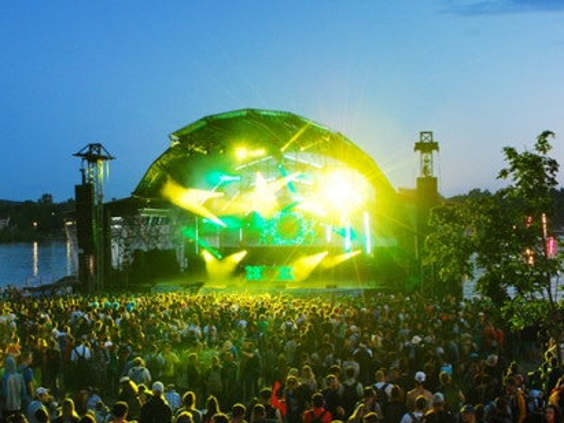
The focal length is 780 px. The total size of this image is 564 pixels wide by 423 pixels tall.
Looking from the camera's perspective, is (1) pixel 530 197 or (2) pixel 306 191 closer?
(1) pixel 530 197

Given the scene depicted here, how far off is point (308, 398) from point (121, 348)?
4.15 m

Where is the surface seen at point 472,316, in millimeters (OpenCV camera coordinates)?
(4246, 2342, 17639)

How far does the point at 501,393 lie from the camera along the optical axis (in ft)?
28.9

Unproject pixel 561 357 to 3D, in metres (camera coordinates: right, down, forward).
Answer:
(4.46, 2.33, 12.67)

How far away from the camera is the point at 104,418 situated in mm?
8497

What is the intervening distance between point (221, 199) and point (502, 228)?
28210 millimetres

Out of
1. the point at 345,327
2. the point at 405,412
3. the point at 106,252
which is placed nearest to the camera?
the point at 405,412

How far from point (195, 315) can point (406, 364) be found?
7.96 m

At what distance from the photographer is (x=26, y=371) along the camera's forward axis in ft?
34.4

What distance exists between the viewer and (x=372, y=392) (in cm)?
822

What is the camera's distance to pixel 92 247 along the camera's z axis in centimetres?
3136

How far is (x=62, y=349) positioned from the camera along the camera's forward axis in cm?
1385

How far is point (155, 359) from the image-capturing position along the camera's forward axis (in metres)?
11.7

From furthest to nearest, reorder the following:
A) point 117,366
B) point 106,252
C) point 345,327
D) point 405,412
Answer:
point 106,252, point 345,327, point 117,366, point 405,412

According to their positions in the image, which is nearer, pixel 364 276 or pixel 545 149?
pixel 545 149

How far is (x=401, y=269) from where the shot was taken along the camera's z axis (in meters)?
33.4

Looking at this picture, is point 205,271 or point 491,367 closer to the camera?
point 491,367

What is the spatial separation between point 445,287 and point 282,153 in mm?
12819

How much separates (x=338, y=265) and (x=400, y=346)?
964 inches

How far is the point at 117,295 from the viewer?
2629 cm

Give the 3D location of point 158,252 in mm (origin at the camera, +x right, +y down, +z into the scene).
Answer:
(-5980, 1959, 37645)

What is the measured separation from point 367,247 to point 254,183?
7160mm
